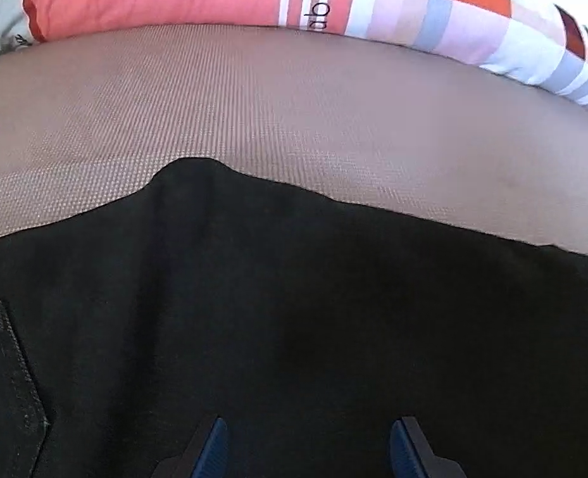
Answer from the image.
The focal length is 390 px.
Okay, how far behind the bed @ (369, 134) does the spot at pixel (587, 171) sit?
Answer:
around 6.0 cm
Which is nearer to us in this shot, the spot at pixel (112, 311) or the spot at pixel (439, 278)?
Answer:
the spot at pixel (112, 311)
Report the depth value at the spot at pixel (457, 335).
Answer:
around 17.3 cm
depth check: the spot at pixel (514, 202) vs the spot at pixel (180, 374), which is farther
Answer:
the spot at pixel (514, 202)
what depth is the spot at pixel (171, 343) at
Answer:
around 15.0 cm
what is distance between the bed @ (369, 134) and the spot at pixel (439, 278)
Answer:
around 13.4 cm
